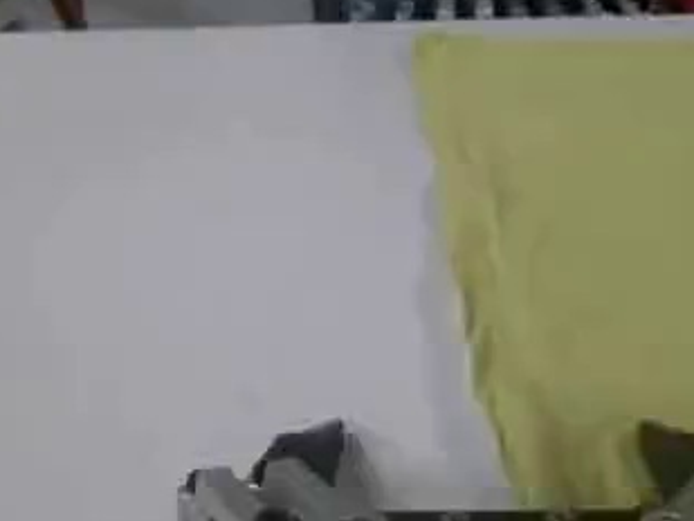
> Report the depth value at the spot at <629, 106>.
~42.7 cm
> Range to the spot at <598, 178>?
~35.6 cm
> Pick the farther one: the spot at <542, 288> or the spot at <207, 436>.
the spot at <542, 288>
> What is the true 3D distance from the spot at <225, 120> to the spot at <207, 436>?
~25.2 cm
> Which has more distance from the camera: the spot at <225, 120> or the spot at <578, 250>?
the spot at <225, 120>
